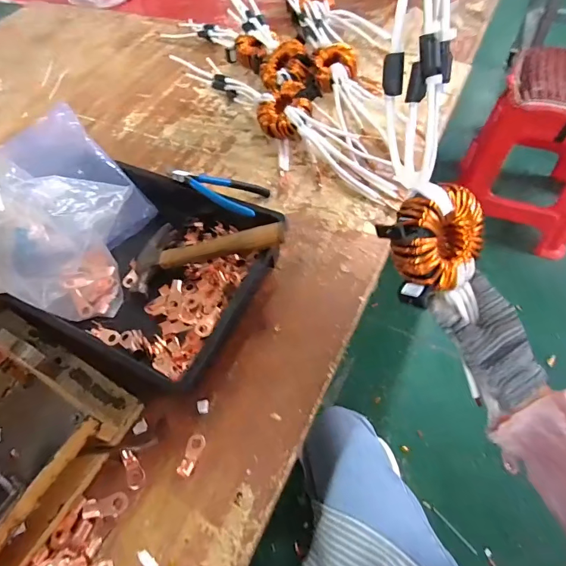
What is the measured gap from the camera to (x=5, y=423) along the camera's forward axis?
36.2 centimetres

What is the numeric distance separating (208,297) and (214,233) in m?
0.110

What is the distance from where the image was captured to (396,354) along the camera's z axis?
1073mm

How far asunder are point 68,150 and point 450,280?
1.740 feet

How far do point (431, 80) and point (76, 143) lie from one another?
0.484m

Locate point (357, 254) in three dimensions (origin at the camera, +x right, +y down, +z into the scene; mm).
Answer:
(98, -38, 520)

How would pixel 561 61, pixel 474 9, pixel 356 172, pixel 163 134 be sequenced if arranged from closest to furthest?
pixel 356 172, pixel 163 134, pixel 474 9, pixel 561 61

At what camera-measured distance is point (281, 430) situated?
1.369ft

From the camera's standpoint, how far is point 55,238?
18.38 inches

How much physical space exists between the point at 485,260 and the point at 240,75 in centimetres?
93.5

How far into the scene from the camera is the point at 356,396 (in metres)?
1.079

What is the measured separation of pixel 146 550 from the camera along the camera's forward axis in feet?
1.210

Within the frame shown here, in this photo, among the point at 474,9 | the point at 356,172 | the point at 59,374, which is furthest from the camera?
the point at 474,9

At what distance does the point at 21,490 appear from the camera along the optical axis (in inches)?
12.84

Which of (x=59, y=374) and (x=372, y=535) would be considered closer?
(x=59, y=374)

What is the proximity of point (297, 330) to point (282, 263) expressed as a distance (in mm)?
99

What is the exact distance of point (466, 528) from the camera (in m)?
0.889

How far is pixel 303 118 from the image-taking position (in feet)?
1.984

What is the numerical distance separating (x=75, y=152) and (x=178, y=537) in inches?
19.83

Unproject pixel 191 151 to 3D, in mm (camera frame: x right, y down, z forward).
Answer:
(-158, -227, 659)

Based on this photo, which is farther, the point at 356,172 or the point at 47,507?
the point at 356,172

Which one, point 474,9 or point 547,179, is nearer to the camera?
point 474,9

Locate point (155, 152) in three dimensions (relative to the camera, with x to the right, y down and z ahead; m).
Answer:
(-0.223, -0.227, 0.664)
